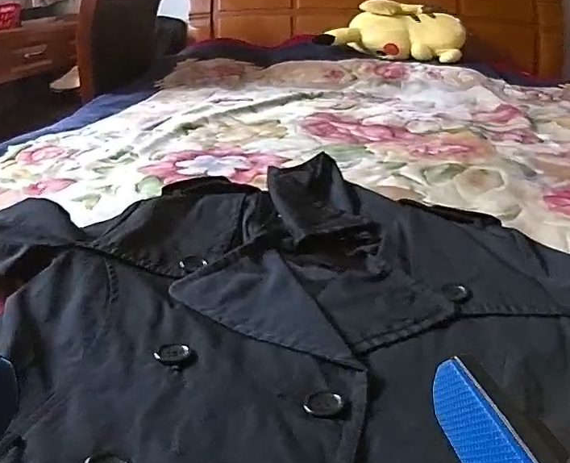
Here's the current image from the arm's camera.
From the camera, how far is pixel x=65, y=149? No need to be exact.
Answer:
81 cm
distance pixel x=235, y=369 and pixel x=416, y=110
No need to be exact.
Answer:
98 cm
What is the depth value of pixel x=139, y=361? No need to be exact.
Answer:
30 cm
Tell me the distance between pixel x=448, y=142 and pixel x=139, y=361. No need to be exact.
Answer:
71 cm
